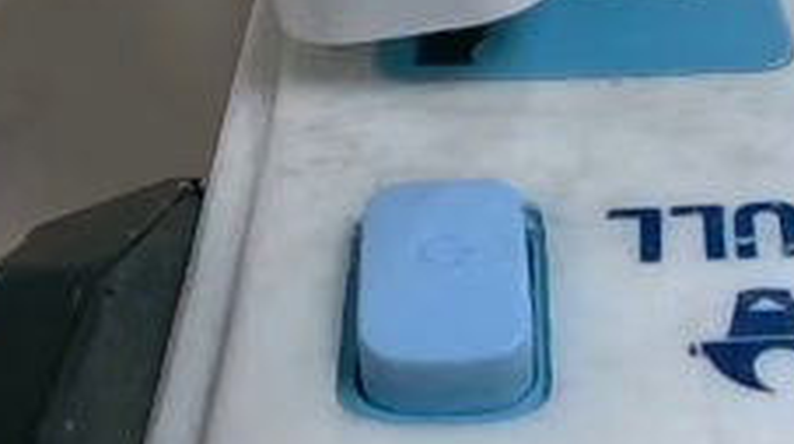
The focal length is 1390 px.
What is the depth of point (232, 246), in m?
0.10
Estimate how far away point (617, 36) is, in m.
0.11
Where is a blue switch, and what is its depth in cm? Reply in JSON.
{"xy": [449, 330], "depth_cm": 8.3}
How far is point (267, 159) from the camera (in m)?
0.10
